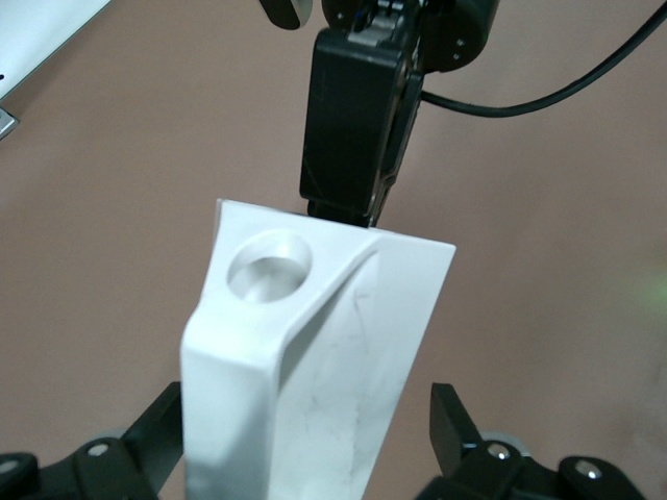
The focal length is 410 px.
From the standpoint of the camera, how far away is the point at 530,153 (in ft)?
2.049

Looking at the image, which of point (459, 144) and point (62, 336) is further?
point (459, 144)

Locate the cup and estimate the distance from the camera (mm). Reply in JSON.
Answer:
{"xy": [314, 365], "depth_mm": 145}

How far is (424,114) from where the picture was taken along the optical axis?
61.1 centimetres

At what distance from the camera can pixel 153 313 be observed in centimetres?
50.3

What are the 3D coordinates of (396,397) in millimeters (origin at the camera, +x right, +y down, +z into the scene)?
(25, 61, 171)

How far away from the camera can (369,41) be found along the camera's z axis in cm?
17.4

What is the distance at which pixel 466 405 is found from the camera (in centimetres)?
53.5

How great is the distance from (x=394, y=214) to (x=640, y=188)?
1.359 ft

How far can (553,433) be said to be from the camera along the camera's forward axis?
1.788 ft

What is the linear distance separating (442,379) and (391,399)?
40.0cm

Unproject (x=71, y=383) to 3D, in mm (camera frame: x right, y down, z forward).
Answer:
(-315, 154, 475)

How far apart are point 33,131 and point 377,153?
54.5cm

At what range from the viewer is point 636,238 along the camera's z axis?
2.043ft

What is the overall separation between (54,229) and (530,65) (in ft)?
2.443

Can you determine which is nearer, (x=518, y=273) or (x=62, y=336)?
(x=62, y=336)

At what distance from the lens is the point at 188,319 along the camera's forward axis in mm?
508

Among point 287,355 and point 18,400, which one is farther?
point 18,400
